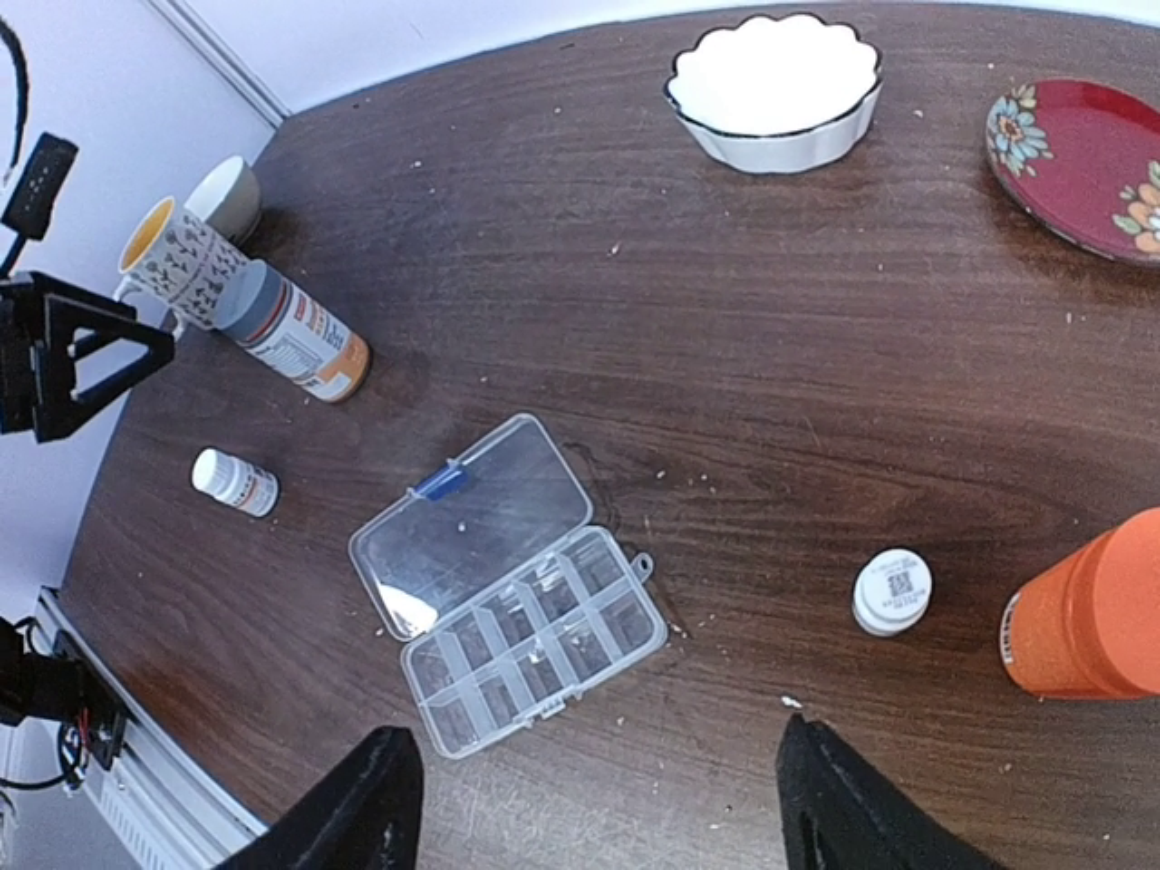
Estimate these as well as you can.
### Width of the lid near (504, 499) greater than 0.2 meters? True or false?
False

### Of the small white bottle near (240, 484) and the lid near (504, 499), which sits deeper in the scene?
small white bottle

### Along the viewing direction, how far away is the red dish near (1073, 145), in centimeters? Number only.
26.6

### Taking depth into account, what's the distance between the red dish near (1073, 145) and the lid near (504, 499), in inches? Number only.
15.9

